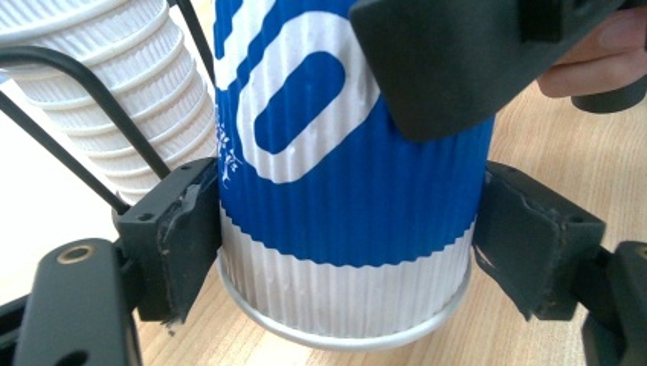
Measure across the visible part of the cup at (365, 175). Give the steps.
Real size ≈ 5.3 cm
Edge pixels: (220, 175), (482, 175)
Size in the image = 482 − 220 = 262 px
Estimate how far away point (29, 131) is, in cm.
16.6
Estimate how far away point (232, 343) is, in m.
0.164
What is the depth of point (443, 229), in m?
0.063
